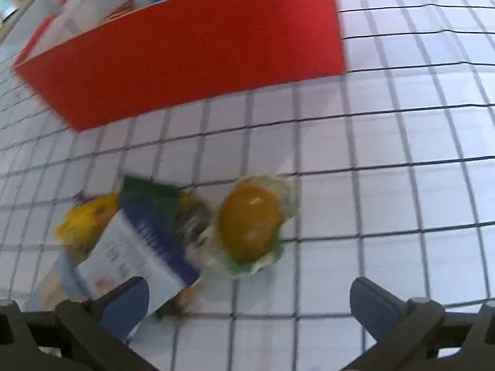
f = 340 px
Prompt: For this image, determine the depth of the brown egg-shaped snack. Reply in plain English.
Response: Looking through the camera, the brown egg-shaped snack is about 20.0 centimeters away.

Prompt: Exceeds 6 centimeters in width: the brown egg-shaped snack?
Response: no

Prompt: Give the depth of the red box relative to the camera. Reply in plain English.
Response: Along the camera's viewing axis, the red box is 21.9 centimeters out.

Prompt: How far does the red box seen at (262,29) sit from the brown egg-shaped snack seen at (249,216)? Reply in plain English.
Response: A string stretched from the brown egg-shaped snack seen at (249,216) to the red box seen at (262,29) would measure 13.1 centimeters.

